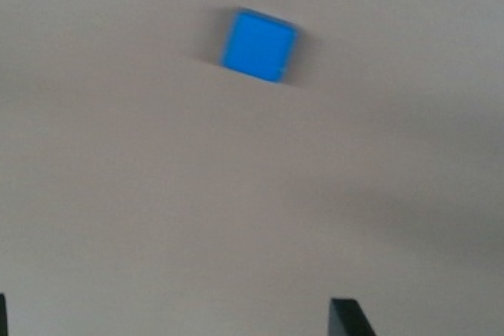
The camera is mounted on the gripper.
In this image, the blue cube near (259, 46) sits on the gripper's right.
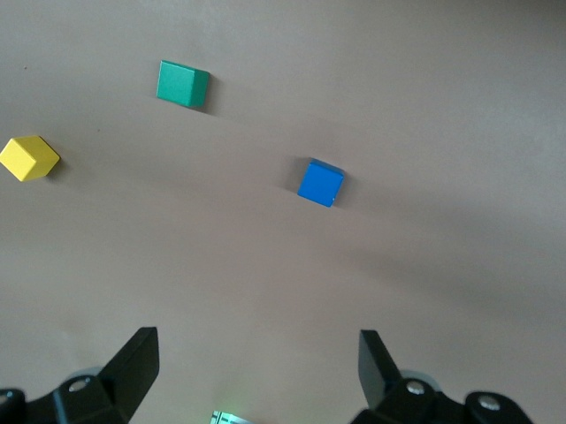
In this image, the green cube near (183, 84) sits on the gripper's left.
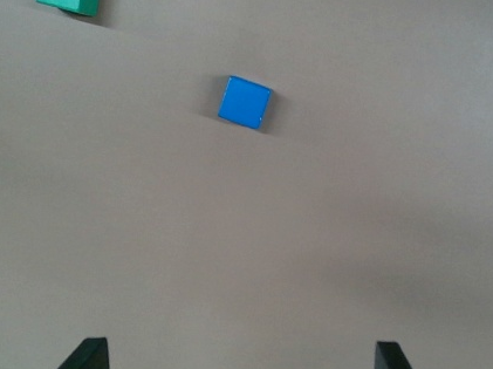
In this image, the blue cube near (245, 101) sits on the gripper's left.
